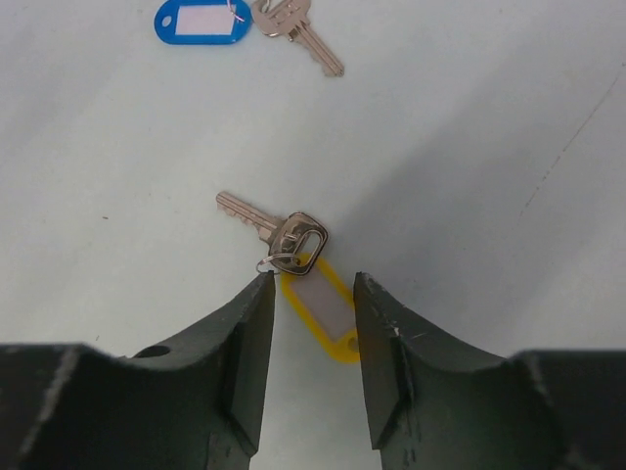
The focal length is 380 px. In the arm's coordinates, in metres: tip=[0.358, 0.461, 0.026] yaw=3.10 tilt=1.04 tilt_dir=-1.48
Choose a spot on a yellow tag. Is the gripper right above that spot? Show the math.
Yellow tag: at (323, 301)
Where the gripper would land: (317, 281)
Gap right in the picture ≈ 0.001 m
Gap up in the picture ≈ -0.008 m
Picture right, in the arm's axes = (cos(yaw), sin(yaw)) = (cos(3.10), sin(3.10)) = (-0.999, 0.042)
Picture up, in the arm's axes = (-sin(yaw), cos(yaw)) = (-0.042, -0.999)
Move = gap right × picture right + gap up × picture up = 0.001 × (-0.999, 0.042) + (-0.008) × (-0.042, -0.999) = (-0.001, 0.008) m
Goal = tip + move = (0.358, 0.461) + (-0.001, 0.008) = (0.357, 0.469) m
Length of the move = √((-0.001)² + 0.008²) = 0.008 m
Lined up (within 0.02 m)? 0.008 < 0.02, so yes
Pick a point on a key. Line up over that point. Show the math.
Key: at (286, 20)
Where the gripper would land: (317, 281)
Gap right in the picture ≈ -0.013 m
Gap up in the picture ≈ 0.115 m
Picture right, in the arm's axes = (cos(yaw), sin(yaw)) = (cos(3.10), sin(3.10)) = (-0.999, 0.042)
Picture up, in the arm's axes = (-sin(yaw), cos(yaw)) = (-0.042, -0.999)
Move = gap right × picture right + gap up × picture up = -0.013 × (-0.999, 0.042) + 0.115 × (-0.042, -0.999) = (0.008, -0.115) m
Goal = tip + move = (0.358, 0.461) + (0.008, -0.115) = (0.366, 0.346) m
Length of the move = √(0.008² + (-0.115)²) = 0.115 m
Lined up before moving (within 0.02 m)? 0.115 ≥ 0.02, so no
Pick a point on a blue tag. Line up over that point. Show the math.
Blue tag: at (183, 22)
Where the gripper would land: (317, 281)
Gap right in the picture ≈ -0.062 m
Gap up in the picture ≈ 0.121 m
Picture right, in the arm's axes = (cos(yaw), sin(yaw)) = (cos(3.10), sin(3.10)) = (-0.999, 0.042)
Picture up, in the arm's axes = (-sin(yaw), cos(yaw)) = (-0.042, -0.999)
Move = gap right × picture right + gap up × picture up = -0.062 × (-0.999, 0.042) + 0.121 × (-0.042, -0.999) = (0.057, -0.123) m
Goal = tip + move = (0.358, 0.461) + (0.057, -0.123) = (0.415, 0.338) m
Length of the move = √(0.057² + (-0.123)²) = 0.136 m
Lined up before moving (within 0.02 m)? 0.136 ≥ 0.02, so no
